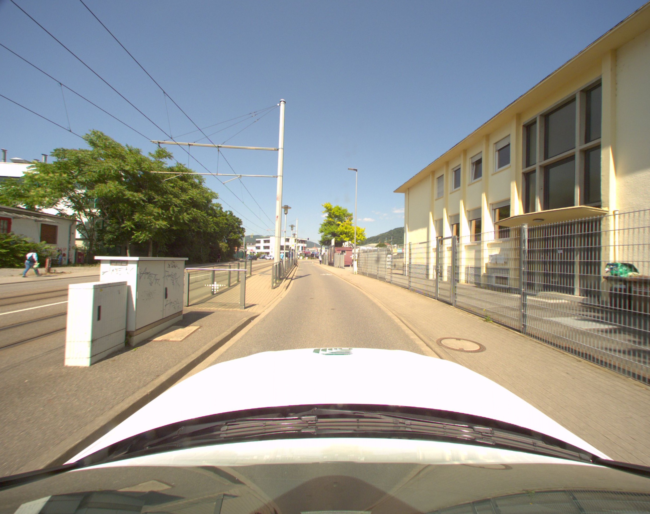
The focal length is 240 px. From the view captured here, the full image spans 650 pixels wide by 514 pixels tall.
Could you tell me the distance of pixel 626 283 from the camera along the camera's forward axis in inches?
239

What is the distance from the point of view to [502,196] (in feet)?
34.6

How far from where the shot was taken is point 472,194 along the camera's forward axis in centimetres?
1245

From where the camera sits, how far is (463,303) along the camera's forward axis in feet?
23.3

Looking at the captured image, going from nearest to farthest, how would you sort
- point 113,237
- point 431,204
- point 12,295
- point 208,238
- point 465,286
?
point 465,286 → point 12,295 → point 431,204 → point 113,237 → point 208,238

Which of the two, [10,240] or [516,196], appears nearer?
[516,196]

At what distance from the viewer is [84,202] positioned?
2391 centimetres

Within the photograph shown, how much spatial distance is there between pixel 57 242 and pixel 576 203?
34.5 m

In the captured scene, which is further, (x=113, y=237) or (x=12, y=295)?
(x=113, y=237)

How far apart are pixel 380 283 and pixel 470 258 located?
4.71 meters

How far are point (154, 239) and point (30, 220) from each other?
809 cm

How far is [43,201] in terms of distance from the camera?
2070cm

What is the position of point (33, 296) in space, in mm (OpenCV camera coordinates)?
(-9253, 1252, 7612)

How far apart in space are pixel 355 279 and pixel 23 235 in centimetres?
2358

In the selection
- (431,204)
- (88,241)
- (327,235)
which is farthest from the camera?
(327,235)

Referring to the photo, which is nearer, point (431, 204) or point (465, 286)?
point (465, 286)

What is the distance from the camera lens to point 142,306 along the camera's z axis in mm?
3874

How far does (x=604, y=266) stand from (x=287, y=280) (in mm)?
12575

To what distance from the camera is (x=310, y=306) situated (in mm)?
7311

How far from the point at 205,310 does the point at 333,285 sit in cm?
733

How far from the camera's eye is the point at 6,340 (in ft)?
12.6

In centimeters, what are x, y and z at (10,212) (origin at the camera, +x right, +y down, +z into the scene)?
(-2344, -310, 1785)

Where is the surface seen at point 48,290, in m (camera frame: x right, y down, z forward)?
(-10.06, 1.23, 8.70)
